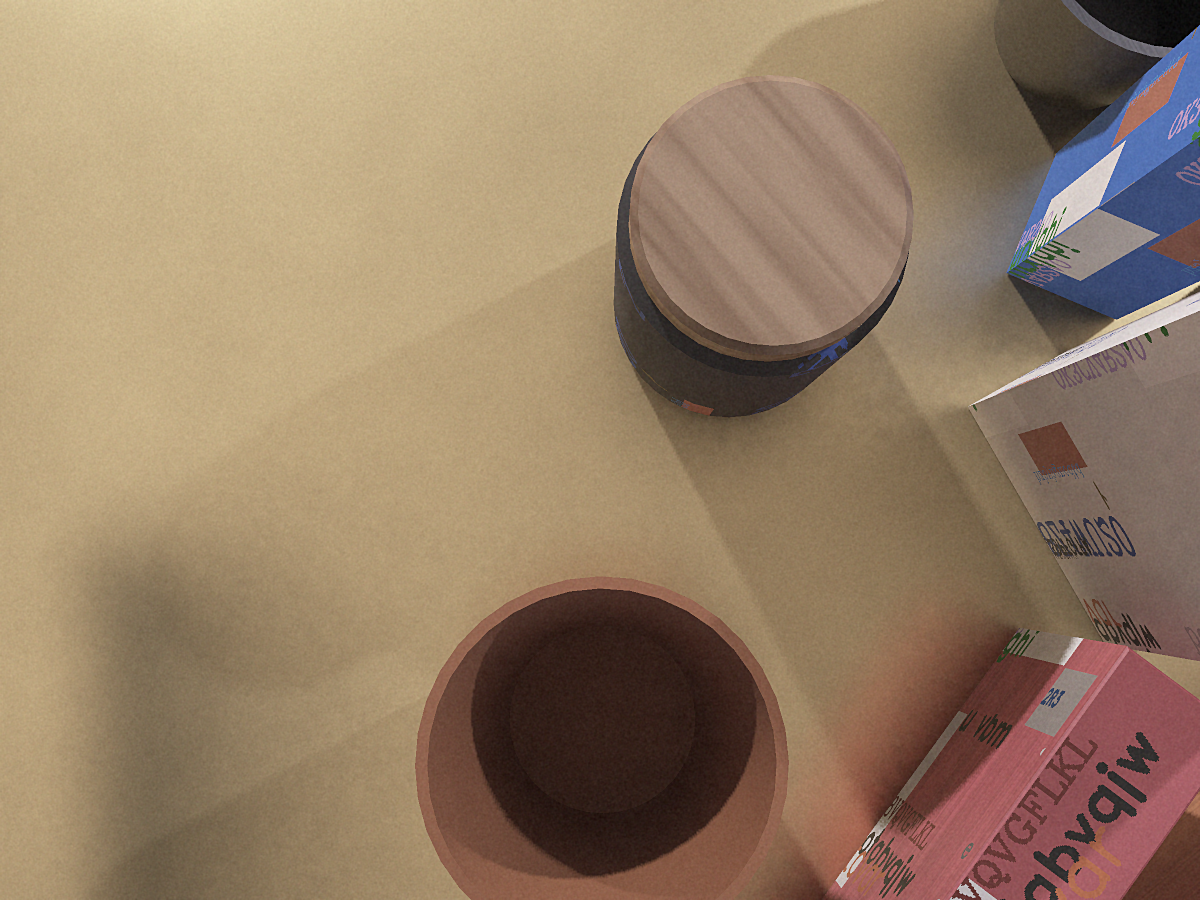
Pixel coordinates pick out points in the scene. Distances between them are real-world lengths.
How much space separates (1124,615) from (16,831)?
13.61 inches

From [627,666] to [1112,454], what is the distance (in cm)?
16.5

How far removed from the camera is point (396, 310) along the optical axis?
48.0cm

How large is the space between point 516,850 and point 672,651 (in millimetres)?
83

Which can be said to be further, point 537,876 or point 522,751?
point 522,751

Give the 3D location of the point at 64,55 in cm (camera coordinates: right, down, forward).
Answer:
(-17.5, -12.9, 48.6)

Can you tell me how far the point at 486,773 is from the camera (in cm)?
42.4

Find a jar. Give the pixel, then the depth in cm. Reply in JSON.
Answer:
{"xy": [757, 243], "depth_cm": 34.8}

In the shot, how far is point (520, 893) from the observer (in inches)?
14.92

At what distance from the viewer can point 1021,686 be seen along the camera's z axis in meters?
0.43

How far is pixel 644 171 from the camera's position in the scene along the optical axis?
349mm

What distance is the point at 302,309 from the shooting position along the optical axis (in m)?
0.48

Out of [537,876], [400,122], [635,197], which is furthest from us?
[400,122]

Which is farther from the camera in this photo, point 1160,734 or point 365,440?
point 365,440

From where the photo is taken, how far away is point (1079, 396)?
37.7 cm

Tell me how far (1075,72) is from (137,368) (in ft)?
1.00

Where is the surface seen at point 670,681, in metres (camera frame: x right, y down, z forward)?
(0.022, 0.073, 0.467)

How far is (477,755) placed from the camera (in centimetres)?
41.9
